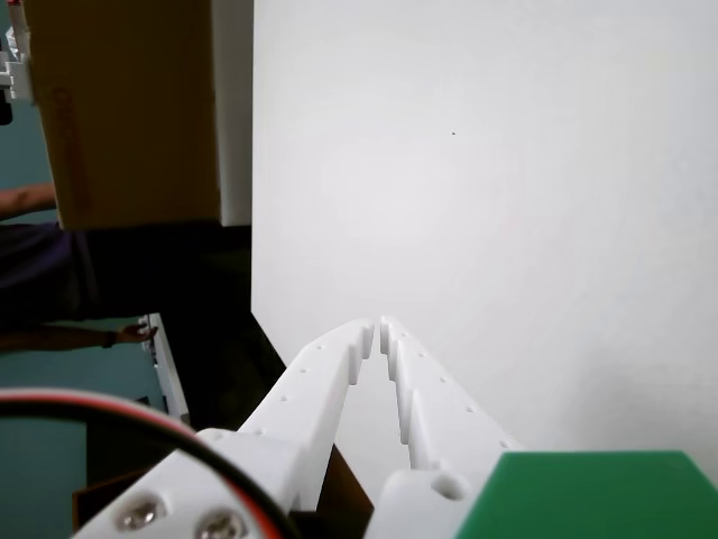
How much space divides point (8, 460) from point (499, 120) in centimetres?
280.3

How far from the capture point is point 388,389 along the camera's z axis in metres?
0.288

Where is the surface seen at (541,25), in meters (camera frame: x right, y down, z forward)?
(0.072, -0.097, 0.151)

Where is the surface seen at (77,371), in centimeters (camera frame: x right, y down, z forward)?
(-175.3, 60.5, 245.0)

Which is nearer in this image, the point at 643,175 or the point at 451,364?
the point at 643,175

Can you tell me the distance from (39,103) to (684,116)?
703mm

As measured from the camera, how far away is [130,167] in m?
0.626

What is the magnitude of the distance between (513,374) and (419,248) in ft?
0.283

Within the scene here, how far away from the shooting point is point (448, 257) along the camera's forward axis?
0.215m

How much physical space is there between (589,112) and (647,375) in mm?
99

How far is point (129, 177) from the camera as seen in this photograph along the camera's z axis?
0.631 m

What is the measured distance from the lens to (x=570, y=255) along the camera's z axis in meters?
0.159

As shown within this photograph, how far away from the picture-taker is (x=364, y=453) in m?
0.337

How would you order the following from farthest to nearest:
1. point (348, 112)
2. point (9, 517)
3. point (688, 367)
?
point (9, 517) → point (348, 112) → point (688, 367)

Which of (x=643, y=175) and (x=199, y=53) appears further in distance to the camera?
(x=199, y=53)

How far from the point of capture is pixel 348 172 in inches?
10.99

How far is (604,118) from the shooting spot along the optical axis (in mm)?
140

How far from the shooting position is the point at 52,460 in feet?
6.730

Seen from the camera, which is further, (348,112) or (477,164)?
(348,112)

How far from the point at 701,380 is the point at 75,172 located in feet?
2.412

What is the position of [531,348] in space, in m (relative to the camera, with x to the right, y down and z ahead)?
(0.082, 0.034, 0.183)

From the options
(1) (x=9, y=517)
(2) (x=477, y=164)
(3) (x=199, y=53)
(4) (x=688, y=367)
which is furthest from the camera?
(1) (x=9, y=517)

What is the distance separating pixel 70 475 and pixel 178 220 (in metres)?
2.154
